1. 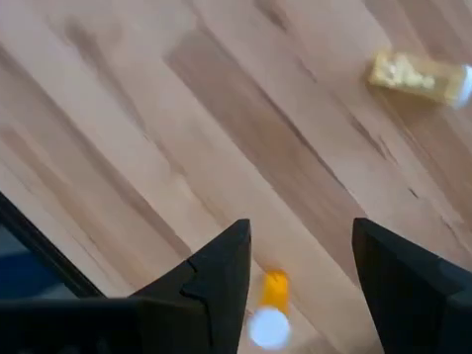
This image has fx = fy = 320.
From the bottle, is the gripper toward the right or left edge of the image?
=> Left
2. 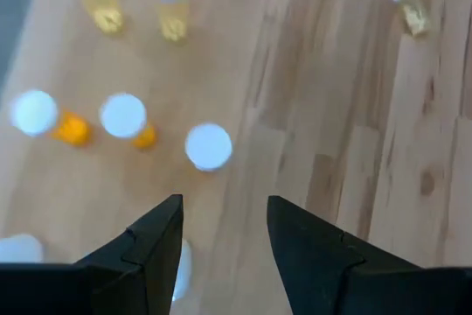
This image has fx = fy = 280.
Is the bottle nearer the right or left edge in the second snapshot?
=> Left
